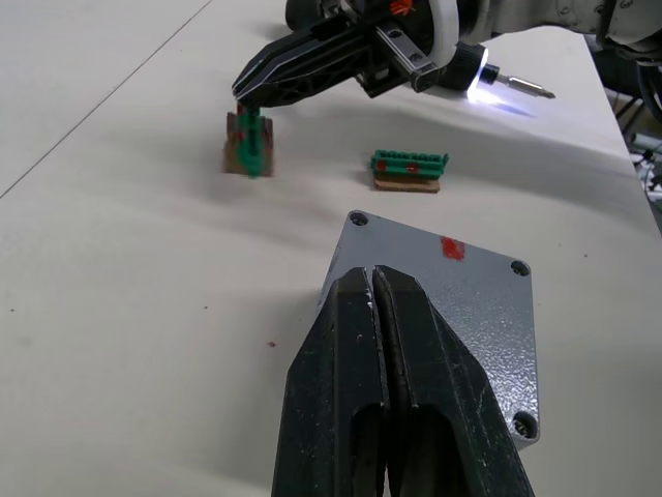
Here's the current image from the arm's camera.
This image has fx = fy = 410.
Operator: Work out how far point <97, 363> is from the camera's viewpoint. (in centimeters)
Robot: 15.1
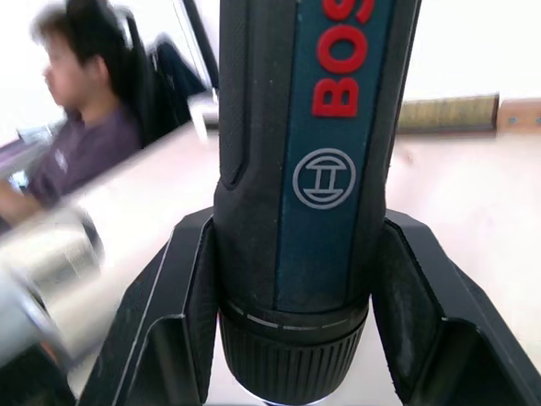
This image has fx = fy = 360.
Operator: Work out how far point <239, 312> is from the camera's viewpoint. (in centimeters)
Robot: 7.8
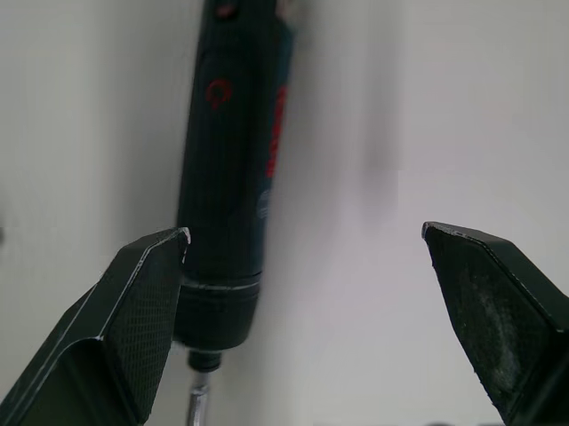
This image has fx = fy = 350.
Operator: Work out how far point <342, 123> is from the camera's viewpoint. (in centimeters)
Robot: 16.2
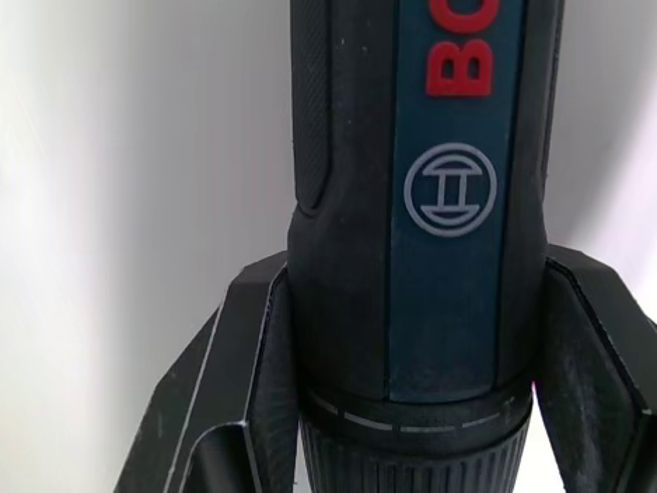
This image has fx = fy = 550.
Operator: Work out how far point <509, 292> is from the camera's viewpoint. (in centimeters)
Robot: 7.2
